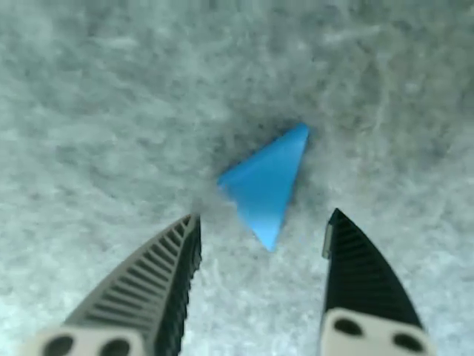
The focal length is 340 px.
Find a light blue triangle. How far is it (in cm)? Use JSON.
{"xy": [259, 183], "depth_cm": 11.7}
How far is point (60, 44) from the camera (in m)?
0.10
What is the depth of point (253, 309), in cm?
15.2
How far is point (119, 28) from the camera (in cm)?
10.2
